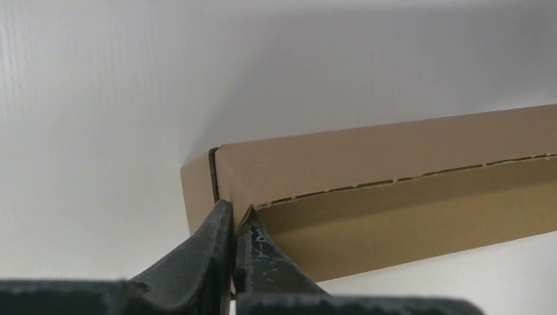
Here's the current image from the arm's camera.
Q: For my depth test, please say which of the point at (314, 18) and the point at (194, 248) is the farther object.
A: The point at (314, 18)
Q: How far back from the lens is the point at (205, 227)? I need it in centimetres. No need to be exact. Spell it out.
A: Eleven centimetres
Q: Find the box and give the pixel.
A: (430, 187)
